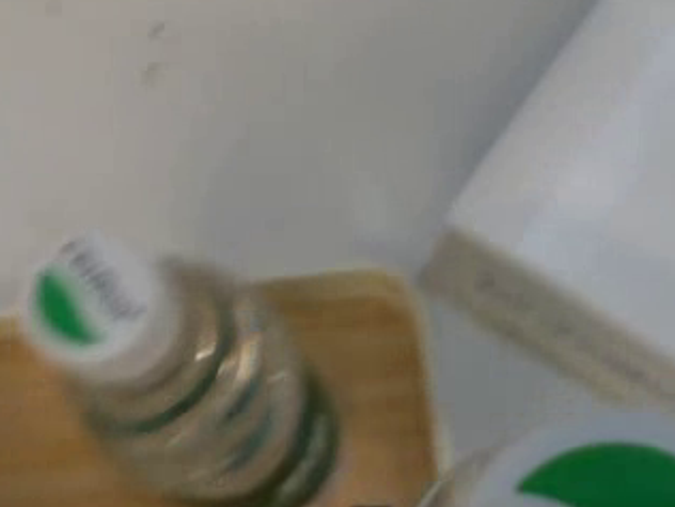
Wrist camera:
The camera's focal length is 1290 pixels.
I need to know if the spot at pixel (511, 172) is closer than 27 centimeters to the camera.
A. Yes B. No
B.
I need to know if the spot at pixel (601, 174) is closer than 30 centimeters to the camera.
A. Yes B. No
B.
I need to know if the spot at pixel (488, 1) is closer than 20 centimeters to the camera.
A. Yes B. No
B.
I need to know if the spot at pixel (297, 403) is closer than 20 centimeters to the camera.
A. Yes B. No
B.
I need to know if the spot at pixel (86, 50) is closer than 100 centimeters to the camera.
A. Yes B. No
A.
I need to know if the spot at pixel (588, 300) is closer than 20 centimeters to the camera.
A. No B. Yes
A.
